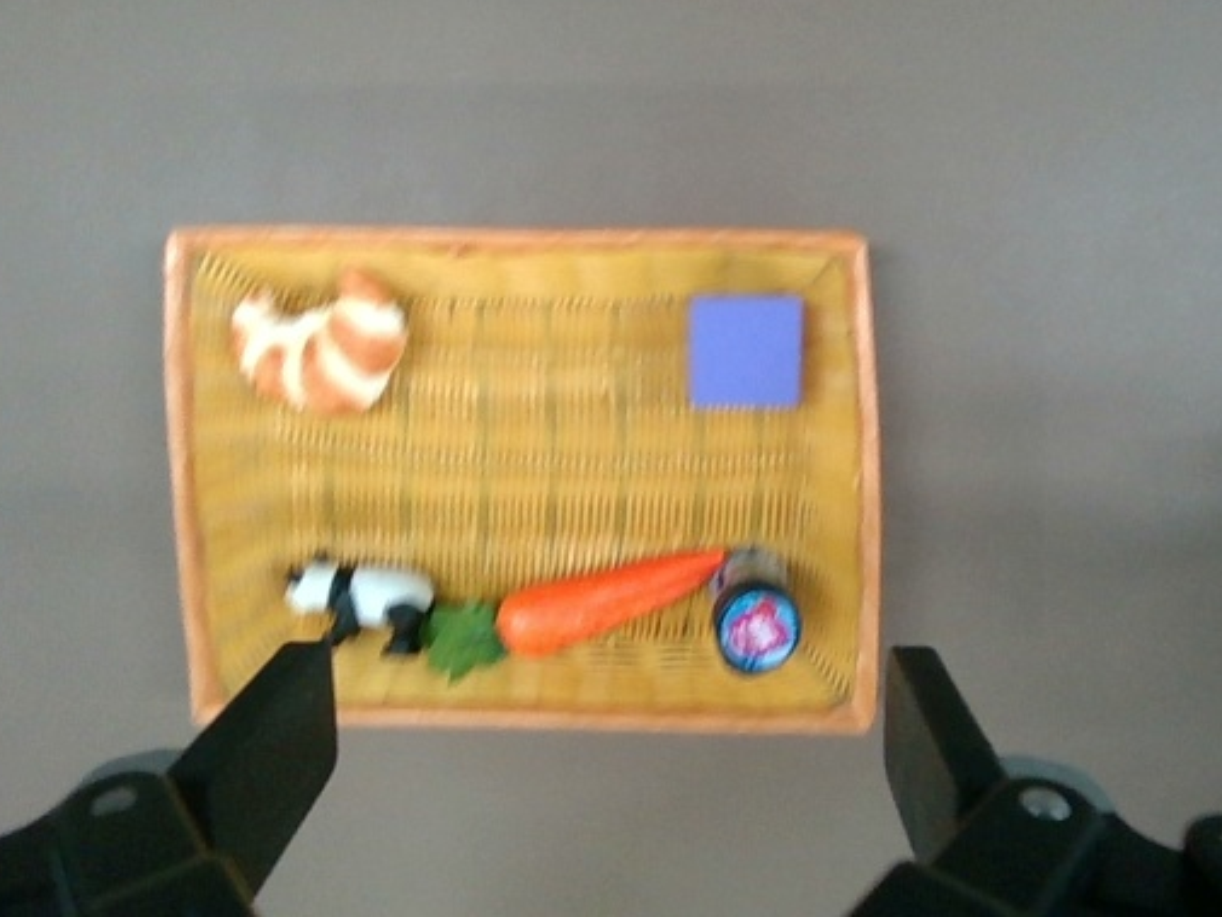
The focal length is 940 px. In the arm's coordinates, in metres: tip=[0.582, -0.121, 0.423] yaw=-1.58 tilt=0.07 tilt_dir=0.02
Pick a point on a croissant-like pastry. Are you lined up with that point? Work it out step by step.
Croissant-like pastry: at (325, 361)
Spot straight below the gripper: (655, 435)
Gap right in the picture ≈ -0.186 m
Gap up in the picture ≈ 0.050 m
Picture right, in the arm's axes = (cos(yaw), sin(yaw)) = (cos(-1.58), sin(-1.58)) = (-0.009, -1.000)
Picture up, in the arm's axes = (-sin(yaw), cos(yaw)) = (1.000, -0.009)
Move = gap right × picture right + gap up × picture up = -0.186 × (-0.009, -1.000) + 0.050 × (1.000, -0.009) = (0.052, 0.186) m
New position = tip + move = (0.582, -0.121) + (0.052, 0.186) = (0.634, 0.065) m
Length of the move = √(0.052² + 0.186²) = 0.193 m
Lined up (within 0.02 m)? 0.193 ≥ 0.02, so no
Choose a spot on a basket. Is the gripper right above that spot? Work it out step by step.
Basket: at (533, 446)
Spot straight below the gripper: (655, 435)
Gap right in the picture ≈ -0.076 m
Gap up in the picture ≈ -0.006 m
Picture right, in the arm's axes = (cos(yaw), sin(yaw)) = (cos(-1.58), sin(-1.58)) = (-0.009, -1.000)
Picture up, in the arm's axes = (-sin(yaw), cos(yaw)) = (1.000, -0.009)
Move = gap right × picture right + gap up × picture up = -0.076 × (-0.009, -1.000) + (-0.006) × (1.000, -0.009) = (-0.005, 0.076) m
New position = tip + move = (0.582, -0.121) + (-0.005, 0.076) = (0.577, -0.045) m
Length of the move = √((-0.005)² + 0.076²) = 0.076 m
Lined up (within 0.02 m)? 0.076 ≥ 0.02, so no
